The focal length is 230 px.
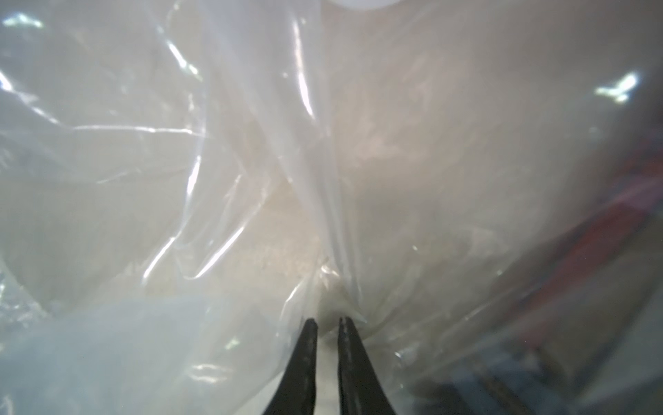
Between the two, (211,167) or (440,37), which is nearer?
(440,37)

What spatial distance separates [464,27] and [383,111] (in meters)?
0.030

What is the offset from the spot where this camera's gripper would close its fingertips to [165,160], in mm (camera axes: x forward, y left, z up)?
(2, 69, 68)

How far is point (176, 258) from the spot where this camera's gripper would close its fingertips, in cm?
7.5

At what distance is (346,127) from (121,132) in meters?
0.101

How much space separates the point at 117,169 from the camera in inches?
4.20

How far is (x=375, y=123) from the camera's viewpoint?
0.077 metres

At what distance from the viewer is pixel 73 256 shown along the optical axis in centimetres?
12.6

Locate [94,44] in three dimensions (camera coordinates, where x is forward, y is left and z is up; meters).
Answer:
(0.101, 0.102, 0.066)

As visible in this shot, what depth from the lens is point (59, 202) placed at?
0.404ft

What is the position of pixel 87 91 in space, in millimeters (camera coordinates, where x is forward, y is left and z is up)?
(106, 110, 48)

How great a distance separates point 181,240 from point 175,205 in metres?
0.015

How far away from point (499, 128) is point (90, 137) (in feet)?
0.548

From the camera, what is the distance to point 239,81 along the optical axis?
0.084 meters

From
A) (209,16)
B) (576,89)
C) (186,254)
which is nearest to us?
(576,89)

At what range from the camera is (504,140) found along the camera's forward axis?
0.067 metres

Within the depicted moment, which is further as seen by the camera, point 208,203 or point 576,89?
point 208,203

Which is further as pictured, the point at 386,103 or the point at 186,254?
the point at 186,254

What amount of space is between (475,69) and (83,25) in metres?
0.158

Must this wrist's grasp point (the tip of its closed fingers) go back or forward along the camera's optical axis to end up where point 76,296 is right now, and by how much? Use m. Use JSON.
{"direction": "forward", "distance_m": 0.034}

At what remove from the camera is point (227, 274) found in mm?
100

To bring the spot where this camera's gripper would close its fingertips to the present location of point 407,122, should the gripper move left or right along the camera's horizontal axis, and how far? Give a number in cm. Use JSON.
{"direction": "right", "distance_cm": 2.5}

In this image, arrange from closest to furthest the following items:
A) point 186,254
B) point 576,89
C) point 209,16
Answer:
point 576,89 → point 209,16 → point 186,254

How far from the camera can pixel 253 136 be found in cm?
8.6

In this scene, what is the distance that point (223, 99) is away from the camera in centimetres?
8.6

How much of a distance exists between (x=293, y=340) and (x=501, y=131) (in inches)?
4.01

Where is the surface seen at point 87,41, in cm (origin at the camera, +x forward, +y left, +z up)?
(10.2, 10.6, 6.7)
